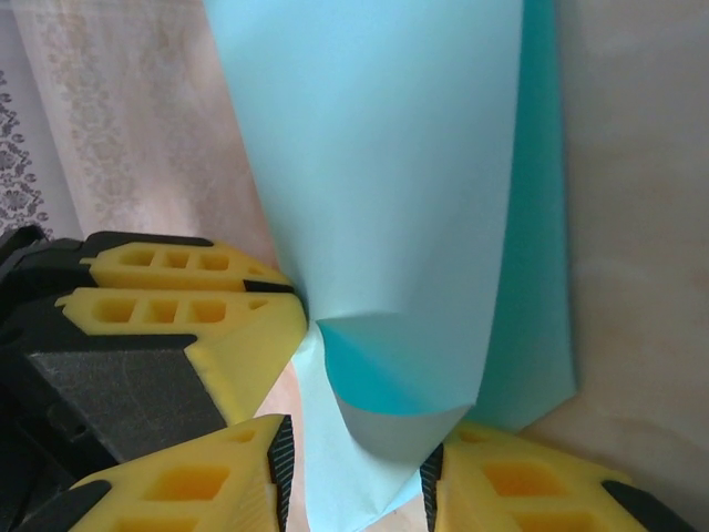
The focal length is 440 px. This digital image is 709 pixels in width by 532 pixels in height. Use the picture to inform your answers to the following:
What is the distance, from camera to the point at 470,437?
7.9 cm

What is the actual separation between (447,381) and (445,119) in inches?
2.03

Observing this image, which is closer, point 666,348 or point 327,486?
point 666,348

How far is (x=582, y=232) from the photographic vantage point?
65 millimetres

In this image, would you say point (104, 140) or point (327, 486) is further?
point (104, 140)

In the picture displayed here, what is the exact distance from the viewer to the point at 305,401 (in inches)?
6.00

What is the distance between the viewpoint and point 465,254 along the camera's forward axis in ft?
0.27

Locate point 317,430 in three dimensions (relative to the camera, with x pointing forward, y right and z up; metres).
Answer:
(0.145, -0.012, -0.053)

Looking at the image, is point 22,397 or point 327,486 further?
point 327,486

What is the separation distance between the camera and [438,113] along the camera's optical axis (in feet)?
0.26

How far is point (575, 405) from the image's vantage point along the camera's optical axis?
0.07 m

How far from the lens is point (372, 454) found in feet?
0.34

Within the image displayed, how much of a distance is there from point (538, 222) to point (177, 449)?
7.1 cm

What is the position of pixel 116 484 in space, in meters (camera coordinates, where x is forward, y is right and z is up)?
(0.063, -0.035, -0.031)

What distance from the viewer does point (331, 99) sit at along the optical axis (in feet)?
0.34

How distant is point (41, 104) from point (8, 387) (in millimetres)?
724

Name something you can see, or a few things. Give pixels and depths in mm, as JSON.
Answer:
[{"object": "sheet", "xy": [377, 166], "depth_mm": 97}]

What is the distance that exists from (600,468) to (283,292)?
0.325 ft
